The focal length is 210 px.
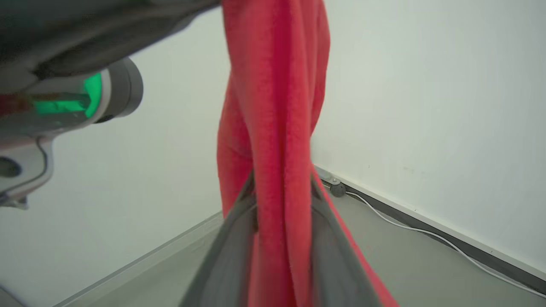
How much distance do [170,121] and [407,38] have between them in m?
0.596

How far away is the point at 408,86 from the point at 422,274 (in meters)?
0.480

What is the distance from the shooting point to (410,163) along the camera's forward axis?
22.30 inches

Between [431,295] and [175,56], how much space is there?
82.5 centimetres

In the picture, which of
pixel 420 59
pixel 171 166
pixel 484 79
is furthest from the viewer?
pixel 171 166

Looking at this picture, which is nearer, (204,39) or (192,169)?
(204,39)

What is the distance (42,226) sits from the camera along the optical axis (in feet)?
1.428

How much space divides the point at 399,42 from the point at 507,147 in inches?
12.42

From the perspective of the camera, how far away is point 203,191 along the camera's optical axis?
0.640 m

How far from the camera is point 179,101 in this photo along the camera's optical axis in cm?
52.3

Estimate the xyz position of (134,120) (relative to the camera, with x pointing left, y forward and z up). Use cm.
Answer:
(31.9, 48.3, 7.4)

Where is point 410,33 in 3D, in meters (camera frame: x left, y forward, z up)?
(-0.312, 0.469, 0.268)

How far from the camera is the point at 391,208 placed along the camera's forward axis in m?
0.657

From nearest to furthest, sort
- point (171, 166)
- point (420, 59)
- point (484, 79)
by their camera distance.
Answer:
point (484, 79) < point (420, 59) < point (171, 166)

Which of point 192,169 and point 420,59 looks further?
point 192,169

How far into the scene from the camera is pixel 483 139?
0.428m

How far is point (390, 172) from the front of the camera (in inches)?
24.48

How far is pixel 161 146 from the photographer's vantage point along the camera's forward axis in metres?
0.532

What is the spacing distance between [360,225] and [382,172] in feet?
0.629

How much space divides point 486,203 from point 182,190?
751 millimetres

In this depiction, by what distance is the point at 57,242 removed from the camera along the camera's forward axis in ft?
1.503

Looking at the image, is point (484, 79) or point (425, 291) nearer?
point (484, 79)

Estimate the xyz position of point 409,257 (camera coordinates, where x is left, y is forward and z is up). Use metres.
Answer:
(-0.382, 0.579, -0.296)
